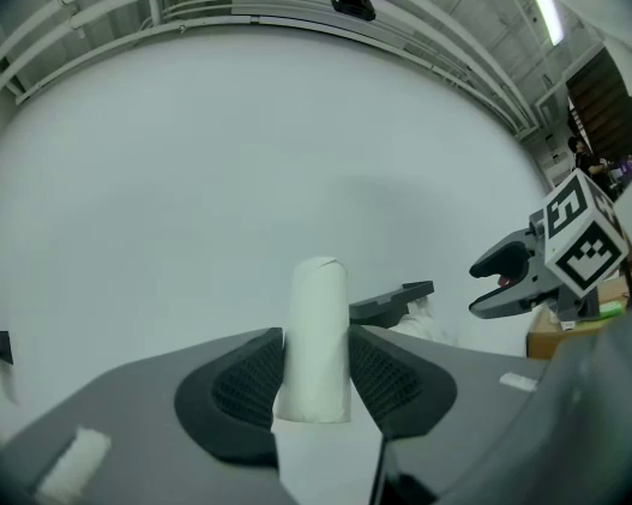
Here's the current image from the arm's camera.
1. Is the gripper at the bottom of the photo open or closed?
It is closed around a white cylindrical object.
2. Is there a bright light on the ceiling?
Yes, a bright light is on at the upper right.
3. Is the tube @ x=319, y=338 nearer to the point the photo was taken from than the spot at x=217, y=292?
Yep.
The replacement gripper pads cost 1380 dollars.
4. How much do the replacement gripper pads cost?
The replacement gripper pads cost 1380 dollars.
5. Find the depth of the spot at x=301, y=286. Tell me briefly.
I'd estimate 13.1 centimetres.
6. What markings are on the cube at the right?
Black-and-white square marker patterns
